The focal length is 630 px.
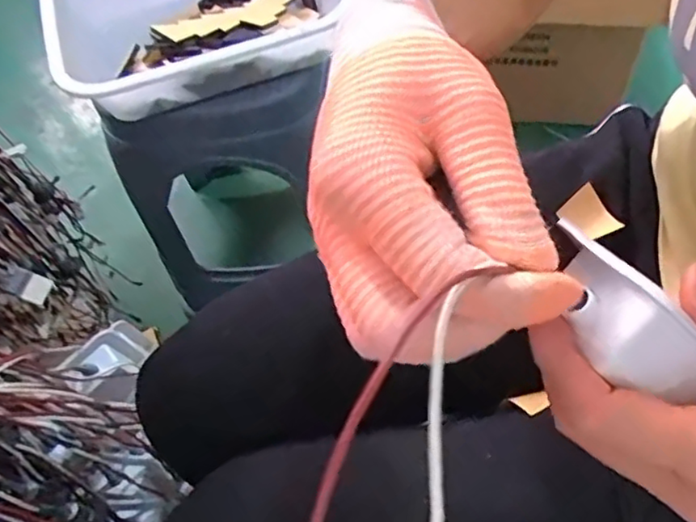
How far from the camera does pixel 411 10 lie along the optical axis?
0.727 ft

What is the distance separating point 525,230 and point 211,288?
2.696 feet

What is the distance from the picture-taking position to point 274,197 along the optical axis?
1231 mm

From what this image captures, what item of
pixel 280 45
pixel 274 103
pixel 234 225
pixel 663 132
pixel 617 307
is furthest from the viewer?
pixel 234 225

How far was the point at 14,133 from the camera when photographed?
1.286m

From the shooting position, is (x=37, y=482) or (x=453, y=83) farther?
(x=37, y=482)

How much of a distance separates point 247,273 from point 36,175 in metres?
0.315

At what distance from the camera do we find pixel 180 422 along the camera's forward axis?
0.409 meters

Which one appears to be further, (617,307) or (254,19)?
(254,19)

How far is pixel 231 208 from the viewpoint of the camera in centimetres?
121.1

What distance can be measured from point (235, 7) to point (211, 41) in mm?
80

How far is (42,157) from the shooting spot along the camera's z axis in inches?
48.28

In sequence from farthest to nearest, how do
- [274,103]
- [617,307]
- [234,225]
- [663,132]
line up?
[234,225] → [274,103] → [663,132] → [617,307]

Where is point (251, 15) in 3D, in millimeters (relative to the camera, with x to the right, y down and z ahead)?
(-109, -282, 733)

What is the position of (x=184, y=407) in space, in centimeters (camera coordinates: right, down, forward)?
(-10.2, 9.3, 41.5)

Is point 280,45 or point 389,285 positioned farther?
point 280,45

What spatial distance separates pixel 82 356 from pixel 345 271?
410 mm

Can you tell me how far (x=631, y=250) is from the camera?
1.301 feet

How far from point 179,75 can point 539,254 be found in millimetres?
561

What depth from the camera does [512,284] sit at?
0.553ft

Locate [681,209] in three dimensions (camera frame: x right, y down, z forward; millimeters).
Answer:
(195, -30, 354)

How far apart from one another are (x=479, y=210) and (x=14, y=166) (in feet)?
2.163

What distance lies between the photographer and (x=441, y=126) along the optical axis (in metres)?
0.192
